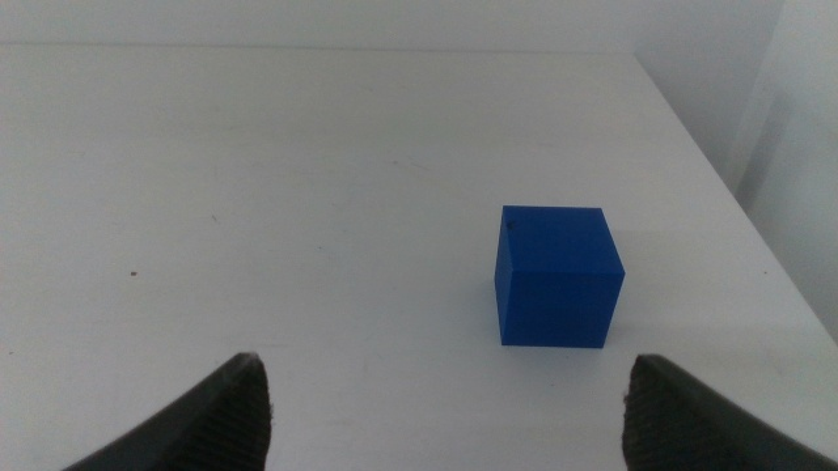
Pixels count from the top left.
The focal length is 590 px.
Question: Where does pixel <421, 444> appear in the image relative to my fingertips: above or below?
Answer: below

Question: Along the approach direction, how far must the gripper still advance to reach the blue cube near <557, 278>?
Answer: 14.8 cm

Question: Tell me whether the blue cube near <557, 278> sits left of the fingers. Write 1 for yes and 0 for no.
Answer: 0

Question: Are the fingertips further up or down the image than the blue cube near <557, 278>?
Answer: down

